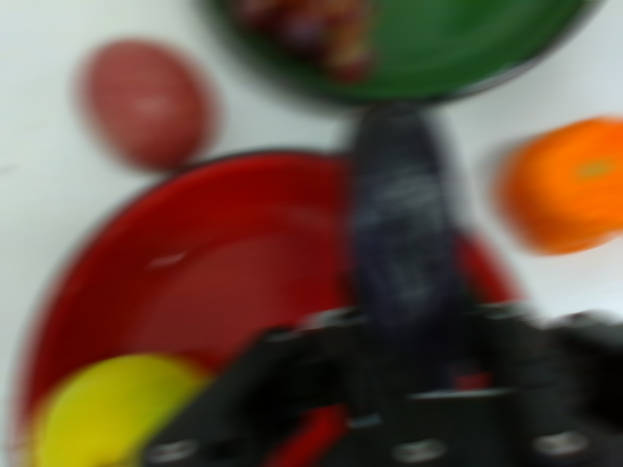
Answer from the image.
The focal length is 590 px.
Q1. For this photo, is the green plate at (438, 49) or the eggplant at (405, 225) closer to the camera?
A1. eggplant

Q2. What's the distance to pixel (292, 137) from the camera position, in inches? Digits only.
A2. 12.1

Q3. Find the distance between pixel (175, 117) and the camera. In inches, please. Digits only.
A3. 10.1

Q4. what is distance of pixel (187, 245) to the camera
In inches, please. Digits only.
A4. 11.7

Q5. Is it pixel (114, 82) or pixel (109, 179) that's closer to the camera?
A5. pixel (114, 82)

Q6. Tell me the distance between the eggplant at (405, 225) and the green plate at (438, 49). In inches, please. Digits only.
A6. 6.4

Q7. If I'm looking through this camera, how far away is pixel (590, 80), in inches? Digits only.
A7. 11.8

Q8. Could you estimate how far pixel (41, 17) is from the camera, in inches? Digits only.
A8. 12.8

